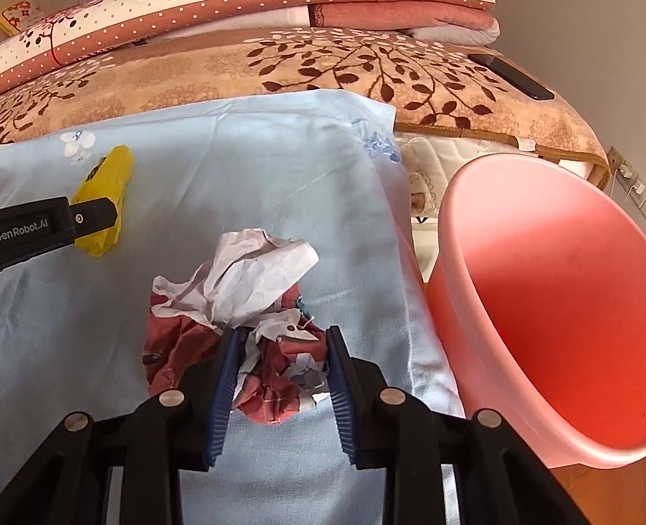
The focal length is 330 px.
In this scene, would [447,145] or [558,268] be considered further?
[447,145]

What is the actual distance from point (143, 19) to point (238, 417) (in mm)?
603

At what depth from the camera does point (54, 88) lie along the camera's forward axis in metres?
0.334

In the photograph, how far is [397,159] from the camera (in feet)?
0.829

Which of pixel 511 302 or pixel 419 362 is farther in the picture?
pixel 511 302

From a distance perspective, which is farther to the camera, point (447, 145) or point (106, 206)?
point (447, 145)

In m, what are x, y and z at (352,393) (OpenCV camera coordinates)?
(0.008, 0.034, 0.079)

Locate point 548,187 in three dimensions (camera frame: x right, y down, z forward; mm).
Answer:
(188, -59, 215)

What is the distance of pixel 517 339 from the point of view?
0.286 meters

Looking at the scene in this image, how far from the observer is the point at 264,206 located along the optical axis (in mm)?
204

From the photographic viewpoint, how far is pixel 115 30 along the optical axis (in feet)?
1.232

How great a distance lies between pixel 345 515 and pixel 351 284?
0.365 ft

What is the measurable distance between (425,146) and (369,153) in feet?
0.551

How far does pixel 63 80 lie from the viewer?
35.4 centimetres

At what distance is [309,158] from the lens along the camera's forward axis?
0.237 metres

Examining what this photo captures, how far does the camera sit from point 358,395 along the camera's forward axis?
0.258 ft

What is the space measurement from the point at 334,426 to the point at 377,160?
0.651 ft
